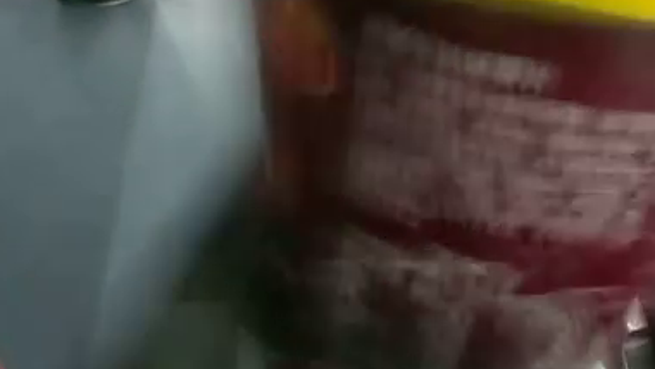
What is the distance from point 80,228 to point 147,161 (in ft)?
0.17

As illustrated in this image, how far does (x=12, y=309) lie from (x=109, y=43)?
223 millimetres

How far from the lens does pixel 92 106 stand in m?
0.37

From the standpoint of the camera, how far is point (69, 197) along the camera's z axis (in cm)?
31.1

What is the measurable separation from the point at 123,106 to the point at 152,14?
118 millimetres

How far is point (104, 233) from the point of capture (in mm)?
289

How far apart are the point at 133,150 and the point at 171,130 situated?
0.078ft

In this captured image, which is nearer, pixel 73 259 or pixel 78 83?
pixel 73 259

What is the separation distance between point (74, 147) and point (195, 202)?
0.316ft

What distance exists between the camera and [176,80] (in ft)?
1.24

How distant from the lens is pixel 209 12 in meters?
0.44

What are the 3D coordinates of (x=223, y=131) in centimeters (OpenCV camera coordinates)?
(-5.9, -3.0, 33.1)

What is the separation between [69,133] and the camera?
1.153ft

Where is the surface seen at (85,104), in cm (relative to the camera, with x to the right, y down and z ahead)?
(-15.0, -5.1, 37.0)

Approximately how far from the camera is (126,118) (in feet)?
1.16

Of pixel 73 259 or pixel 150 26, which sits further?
pixel 150 26

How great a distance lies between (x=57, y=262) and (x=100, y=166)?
0.213ft

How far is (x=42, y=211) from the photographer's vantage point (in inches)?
12.06

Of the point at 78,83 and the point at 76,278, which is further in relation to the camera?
the point at 78,83

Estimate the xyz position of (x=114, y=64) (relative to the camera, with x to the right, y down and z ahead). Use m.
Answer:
(-0.144, -0.082, 0.401)

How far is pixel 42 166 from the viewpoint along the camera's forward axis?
1.089ft
